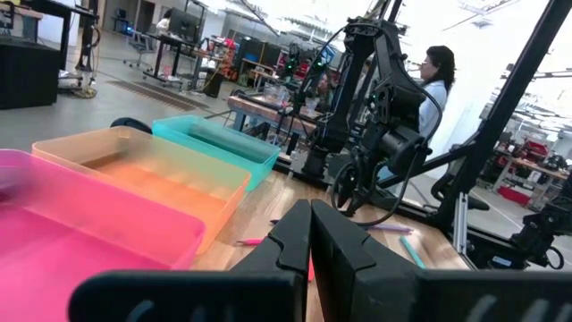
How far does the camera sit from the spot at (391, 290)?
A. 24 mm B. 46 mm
B.
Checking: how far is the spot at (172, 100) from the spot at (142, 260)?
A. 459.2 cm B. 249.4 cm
A.
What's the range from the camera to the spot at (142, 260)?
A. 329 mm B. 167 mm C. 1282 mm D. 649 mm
A.
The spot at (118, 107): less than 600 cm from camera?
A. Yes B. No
A.
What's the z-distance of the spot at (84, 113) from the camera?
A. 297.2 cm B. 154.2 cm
A.
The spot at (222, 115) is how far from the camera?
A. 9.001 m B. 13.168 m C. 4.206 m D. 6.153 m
C.
